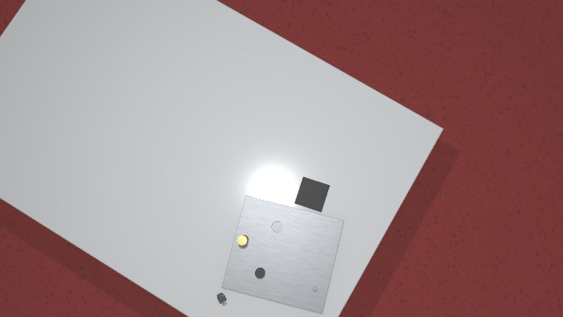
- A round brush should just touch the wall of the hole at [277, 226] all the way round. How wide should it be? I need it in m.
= 0.023
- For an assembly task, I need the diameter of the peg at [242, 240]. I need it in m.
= 0.019
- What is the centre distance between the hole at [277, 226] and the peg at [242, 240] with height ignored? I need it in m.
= 0.072
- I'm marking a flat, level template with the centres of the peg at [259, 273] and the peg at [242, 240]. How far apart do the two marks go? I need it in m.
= 0.074
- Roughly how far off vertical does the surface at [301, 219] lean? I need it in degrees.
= 90
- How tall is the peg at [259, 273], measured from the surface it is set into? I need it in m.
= 0.011
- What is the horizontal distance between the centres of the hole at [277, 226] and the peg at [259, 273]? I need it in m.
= 0.098
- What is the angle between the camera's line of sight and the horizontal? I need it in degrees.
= 82
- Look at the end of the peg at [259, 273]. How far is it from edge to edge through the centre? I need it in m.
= 0.020
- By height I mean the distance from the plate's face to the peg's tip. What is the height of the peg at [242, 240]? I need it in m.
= 0.044
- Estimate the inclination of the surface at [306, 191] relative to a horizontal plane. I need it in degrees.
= 0
